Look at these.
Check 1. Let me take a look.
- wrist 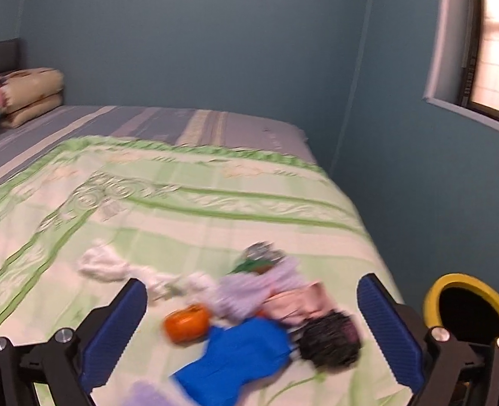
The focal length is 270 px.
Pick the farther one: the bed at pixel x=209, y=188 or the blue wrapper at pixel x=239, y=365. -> the bed
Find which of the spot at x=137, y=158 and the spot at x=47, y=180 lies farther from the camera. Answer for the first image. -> the spot at x=137, y=158
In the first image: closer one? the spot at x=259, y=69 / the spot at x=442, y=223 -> the spot at x=442, y=223
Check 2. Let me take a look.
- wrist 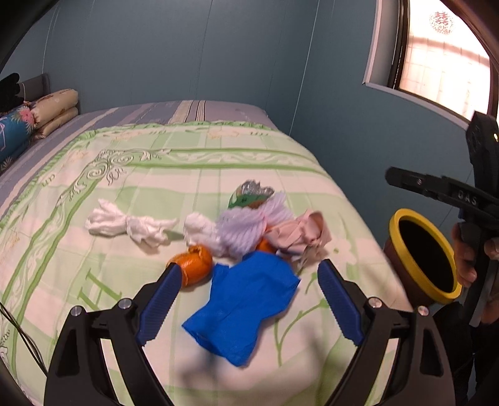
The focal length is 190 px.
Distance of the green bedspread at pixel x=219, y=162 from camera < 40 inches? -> yes
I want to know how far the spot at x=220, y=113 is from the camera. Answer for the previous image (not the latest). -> 60.8 inches
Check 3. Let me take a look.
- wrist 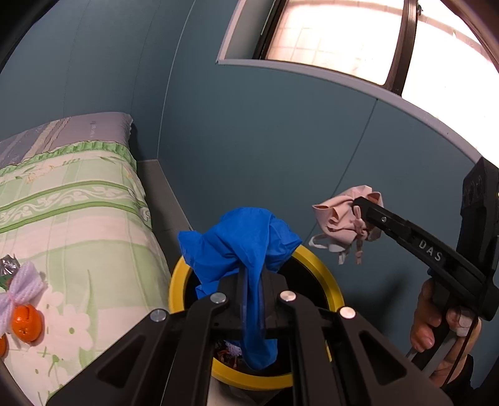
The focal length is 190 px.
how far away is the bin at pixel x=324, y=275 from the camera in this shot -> 12.1 inches
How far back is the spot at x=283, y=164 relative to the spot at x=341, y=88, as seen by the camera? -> 6.6 inches
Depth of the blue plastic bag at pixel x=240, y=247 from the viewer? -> 4.4 inches
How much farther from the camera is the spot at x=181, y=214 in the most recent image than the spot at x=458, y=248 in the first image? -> 20.4 inches
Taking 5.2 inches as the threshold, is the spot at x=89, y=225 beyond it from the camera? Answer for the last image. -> yes
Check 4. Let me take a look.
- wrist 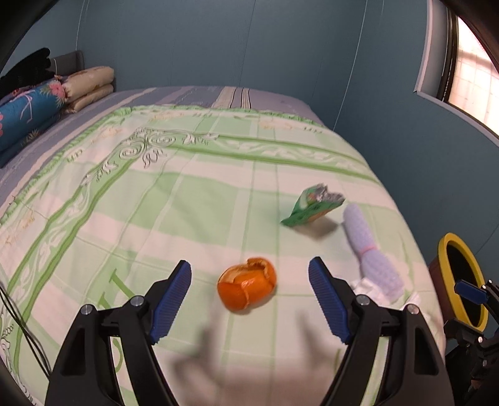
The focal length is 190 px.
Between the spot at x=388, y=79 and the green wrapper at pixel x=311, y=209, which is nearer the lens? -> the green wrapper at pixel x=311, y=209
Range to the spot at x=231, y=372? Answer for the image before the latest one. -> 6.0 inches
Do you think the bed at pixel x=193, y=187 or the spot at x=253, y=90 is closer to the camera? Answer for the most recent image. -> the bed at pixel x=193, y=187
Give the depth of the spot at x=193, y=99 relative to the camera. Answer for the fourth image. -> 35.0 inches
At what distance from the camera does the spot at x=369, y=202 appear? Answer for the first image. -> 48.5 inches
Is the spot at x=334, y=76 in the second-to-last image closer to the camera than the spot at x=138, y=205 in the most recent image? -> no
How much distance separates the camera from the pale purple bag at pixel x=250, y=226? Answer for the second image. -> 9.4 inches
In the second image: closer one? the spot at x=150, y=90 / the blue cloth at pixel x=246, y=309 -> the blue cloth at pixel x=246, y=309
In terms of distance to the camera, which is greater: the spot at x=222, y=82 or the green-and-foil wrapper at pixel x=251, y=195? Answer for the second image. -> the spot at x=222, y=82
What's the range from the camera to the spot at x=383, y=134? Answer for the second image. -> 24.6 inches
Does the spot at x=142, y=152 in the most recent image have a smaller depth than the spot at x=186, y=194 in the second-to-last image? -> yes
